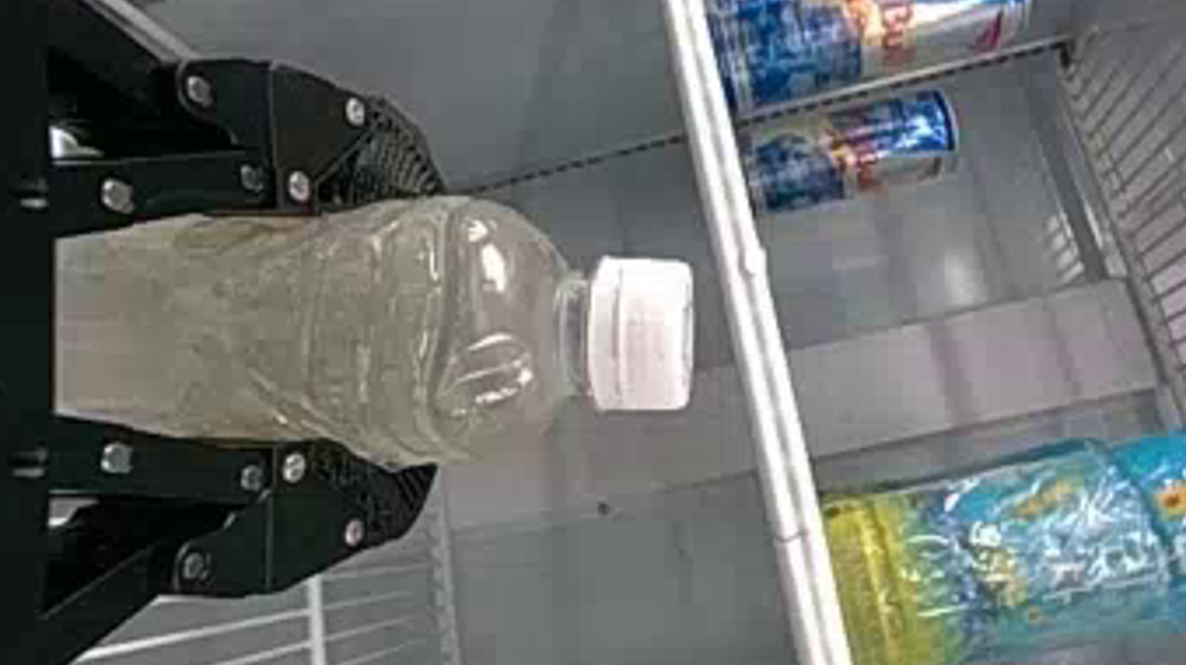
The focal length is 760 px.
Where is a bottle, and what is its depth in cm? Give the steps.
Pixel: (358, 327)
Endpoints: (374, 208), (374, 460)
Size in pixels = 460 - 208 = 252 px
Physical size ≈ 4.6 cm
Depth = focal length × physical size / size in pixels = 760 × 4.6 / 252 = 13.9 cm
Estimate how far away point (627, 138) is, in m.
0.61
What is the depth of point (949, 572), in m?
0.25
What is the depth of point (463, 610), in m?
0.59
